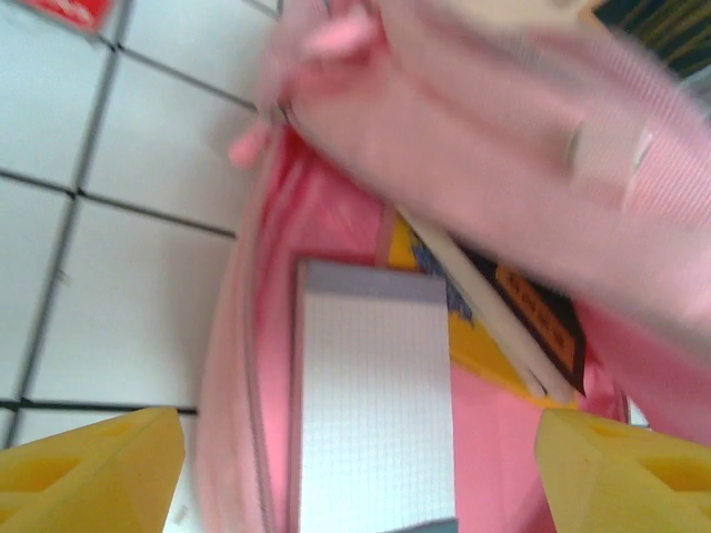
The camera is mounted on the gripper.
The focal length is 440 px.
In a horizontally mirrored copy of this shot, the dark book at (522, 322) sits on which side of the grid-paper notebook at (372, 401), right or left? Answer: left
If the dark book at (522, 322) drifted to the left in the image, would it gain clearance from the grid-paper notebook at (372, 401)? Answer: no
